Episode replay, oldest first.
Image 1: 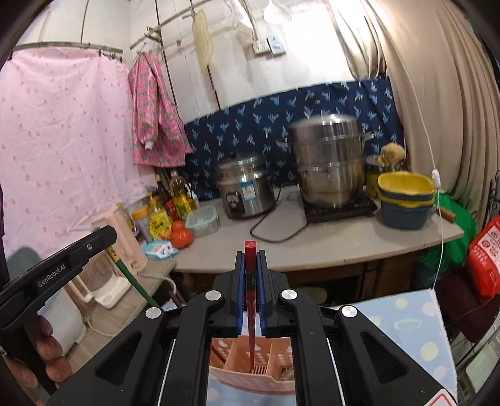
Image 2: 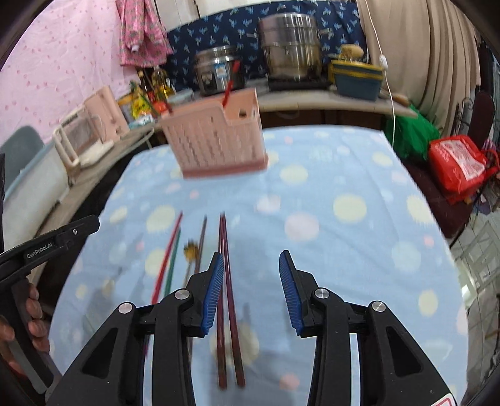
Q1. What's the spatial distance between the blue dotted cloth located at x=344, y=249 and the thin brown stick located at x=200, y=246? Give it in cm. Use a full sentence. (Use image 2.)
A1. distance from the blue dotted cloth located at x=344, y=249 to the thin brown stick located at x=200, y=246 is roughly 19 centimeters

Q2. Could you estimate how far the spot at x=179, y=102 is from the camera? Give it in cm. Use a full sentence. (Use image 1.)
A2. Relative to the camera, the spot at x=179, y=102 sits at a depth of 104 centimeters.

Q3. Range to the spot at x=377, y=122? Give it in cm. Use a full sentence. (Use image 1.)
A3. The z-distance from the camera to the spot at x=377, y=122 is 73 centimeters.

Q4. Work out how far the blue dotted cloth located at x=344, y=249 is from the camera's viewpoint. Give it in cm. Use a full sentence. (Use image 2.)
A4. The blue dotted cloth located at x=344, y=249 lies at roughly 22 centimeters from the camera.

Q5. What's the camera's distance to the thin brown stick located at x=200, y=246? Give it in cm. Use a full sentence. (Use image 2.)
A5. From the lens, the thin brown stick located at x=200, y=246 is about 27 centimeters away.

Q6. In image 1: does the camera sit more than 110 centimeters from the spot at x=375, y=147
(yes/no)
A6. no

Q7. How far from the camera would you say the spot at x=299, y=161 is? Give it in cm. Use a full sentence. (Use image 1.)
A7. The image puts the spot at x=299, y=161 at a depth of 67 centimeters.

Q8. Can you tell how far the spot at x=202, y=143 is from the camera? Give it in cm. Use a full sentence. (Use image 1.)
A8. From the lens, the spot at x=202, y=143 is about 105 centimeters away.

